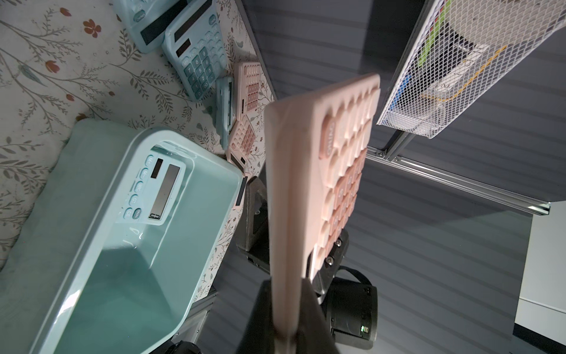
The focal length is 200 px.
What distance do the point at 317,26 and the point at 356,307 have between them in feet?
1.594

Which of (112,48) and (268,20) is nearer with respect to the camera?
(112,48)

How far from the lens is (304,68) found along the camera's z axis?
0.556m

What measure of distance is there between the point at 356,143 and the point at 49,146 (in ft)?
1.106

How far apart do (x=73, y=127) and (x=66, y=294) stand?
7.32 inches

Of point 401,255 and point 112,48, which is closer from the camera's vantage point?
point 112,48

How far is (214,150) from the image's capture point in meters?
0.501

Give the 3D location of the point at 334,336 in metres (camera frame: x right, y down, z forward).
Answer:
(0.064, 0.185, 0.245)

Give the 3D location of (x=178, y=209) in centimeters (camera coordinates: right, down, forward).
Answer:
(-20.3, 5.9, 38.7)

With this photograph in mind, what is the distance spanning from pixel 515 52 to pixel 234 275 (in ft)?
2.903

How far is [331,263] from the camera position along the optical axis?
0.569ft

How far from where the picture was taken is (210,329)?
766 millimetres

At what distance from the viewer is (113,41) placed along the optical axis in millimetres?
253

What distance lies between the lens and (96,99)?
10.12 inches

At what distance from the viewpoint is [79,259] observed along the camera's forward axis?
17.1 cm

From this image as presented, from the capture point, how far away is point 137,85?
0.295 metres

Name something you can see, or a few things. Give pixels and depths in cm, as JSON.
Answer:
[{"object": "mint-blue storage box", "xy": [101, 214], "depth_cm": 17.5}, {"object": "teal calculator", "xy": [165, 187], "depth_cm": 35.4}]

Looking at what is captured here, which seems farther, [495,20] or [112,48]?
[112,48]
